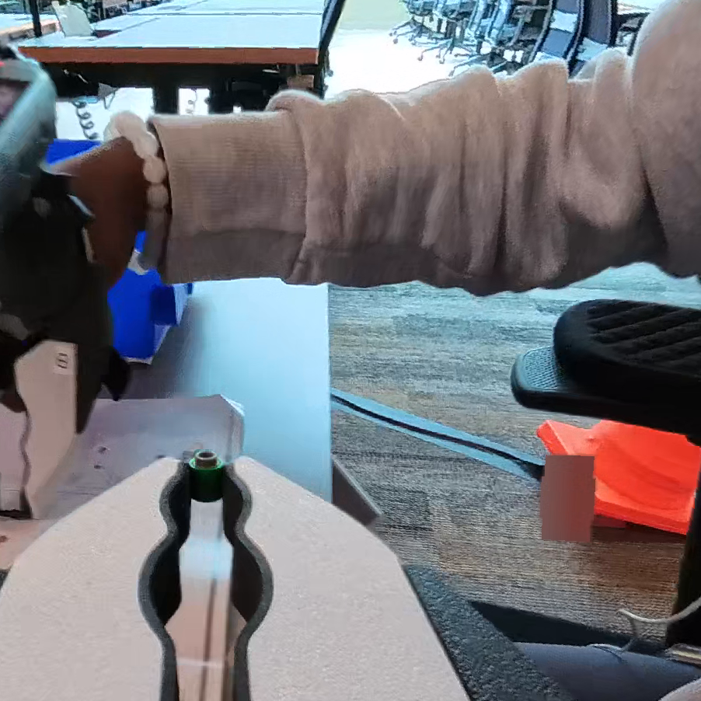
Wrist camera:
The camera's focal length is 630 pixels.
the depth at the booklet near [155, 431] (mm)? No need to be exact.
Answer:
351 mm
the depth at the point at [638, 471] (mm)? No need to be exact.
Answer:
1365 mm
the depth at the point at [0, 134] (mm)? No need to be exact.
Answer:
190 mm
